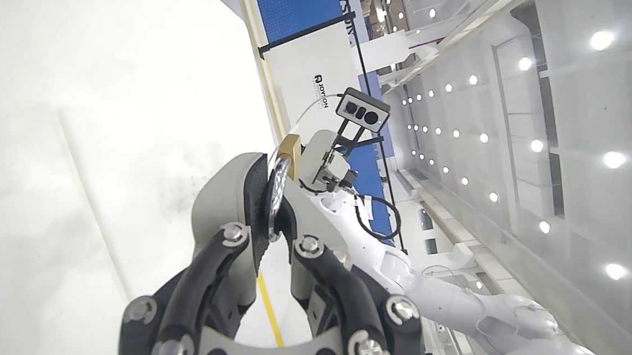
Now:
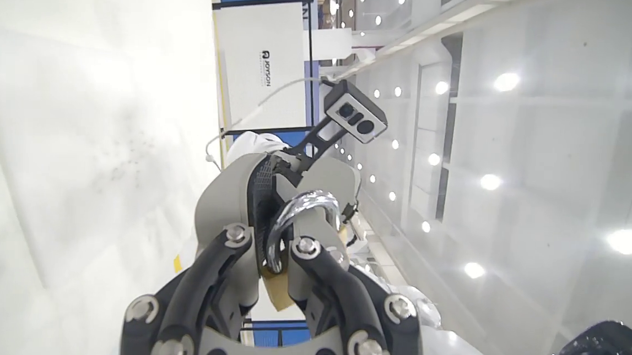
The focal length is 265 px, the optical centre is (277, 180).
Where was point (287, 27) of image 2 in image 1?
[334, 48]
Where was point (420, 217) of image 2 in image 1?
[534, 216]
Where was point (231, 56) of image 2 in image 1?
[287, 89]
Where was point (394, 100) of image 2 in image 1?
[471, 90]
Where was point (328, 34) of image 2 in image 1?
[379, 42]
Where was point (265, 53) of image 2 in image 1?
[317, 77]
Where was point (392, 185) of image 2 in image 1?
[490, 184]
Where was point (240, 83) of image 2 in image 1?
[299, 111]
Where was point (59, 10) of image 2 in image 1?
[121, 85]
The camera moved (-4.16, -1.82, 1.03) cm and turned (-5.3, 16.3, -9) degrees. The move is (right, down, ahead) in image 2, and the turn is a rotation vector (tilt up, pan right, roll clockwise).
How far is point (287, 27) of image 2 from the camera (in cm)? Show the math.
In image 1: (334, 48)
Lens distortion: small
With the camera's turn undone = (334, 48) rotated by (5.3, -16.3, 9) degrees = (281, 26)
Parallax in x = 281 - 287 = -6 px, too small to triangulate
Depth by eye ≈ 299.5 cm
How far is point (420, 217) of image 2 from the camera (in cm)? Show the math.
In image 1: (534, 216)
Lens distortion: too large to triangulate
Depth by eye ≈ 852.3 cm
